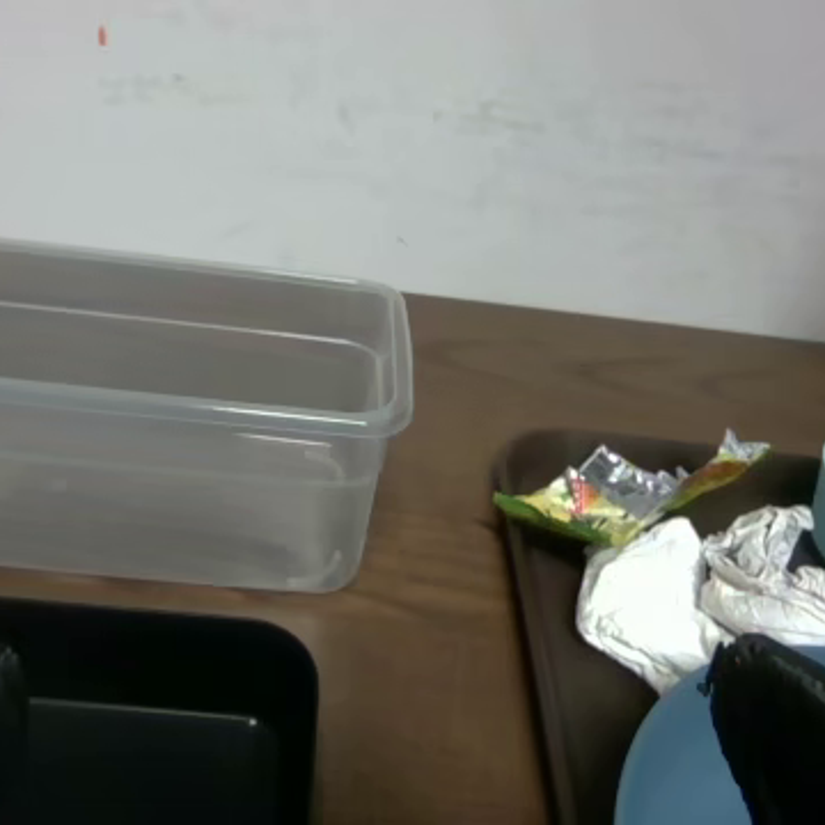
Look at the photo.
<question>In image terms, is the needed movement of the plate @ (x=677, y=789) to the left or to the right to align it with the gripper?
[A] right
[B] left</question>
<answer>B</answer>
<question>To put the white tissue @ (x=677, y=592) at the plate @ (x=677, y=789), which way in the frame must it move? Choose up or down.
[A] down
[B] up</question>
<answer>A</answer>
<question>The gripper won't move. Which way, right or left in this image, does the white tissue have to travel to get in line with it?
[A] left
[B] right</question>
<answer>A</answer>
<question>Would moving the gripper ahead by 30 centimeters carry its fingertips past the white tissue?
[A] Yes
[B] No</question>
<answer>A</answer>
